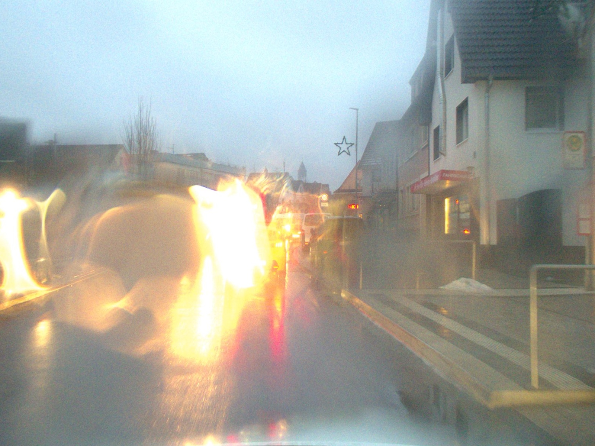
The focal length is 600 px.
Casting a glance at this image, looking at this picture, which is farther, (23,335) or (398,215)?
(398,215)

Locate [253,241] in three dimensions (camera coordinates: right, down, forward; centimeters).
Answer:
(-121, 47, 1630)

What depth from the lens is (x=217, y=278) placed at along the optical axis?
15974 millimetres

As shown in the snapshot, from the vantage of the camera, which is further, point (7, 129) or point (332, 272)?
point (332, 272)

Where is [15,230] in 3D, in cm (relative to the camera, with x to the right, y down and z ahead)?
(-896, 22, 1885)

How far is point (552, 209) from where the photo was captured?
17701 millimetres

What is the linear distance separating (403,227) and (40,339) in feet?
101

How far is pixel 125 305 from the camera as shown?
36.8ft

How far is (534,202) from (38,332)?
46.1 feet

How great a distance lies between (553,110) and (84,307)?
1505 cm

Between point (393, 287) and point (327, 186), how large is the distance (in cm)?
3373

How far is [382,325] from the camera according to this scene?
919cm

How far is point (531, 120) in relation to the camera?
18.9 metres

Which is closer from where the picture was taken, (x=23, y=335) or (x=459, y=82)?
(x=23, y=335)

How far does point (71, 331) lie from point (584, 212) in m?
10.5

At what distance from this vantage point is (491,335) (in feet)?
24.7

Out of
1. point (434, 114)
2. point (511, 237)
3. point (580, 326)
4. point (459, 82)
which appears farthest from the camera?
point (434, 114)

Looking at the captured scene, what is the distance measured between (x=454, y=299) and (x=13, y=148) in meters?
12.7

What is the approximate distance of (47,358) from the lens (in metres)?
6.72

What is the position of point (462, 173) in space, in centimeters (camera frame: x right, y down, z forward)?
(525, -151, 1931)

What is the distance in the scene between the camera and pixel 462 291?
12.6 meters

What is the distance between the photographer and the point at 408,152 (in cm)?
3492

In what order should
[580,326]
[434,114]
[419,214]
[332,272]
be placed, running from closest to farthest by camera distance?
[580,326] → [332,272] → [434,114] → [419,214]
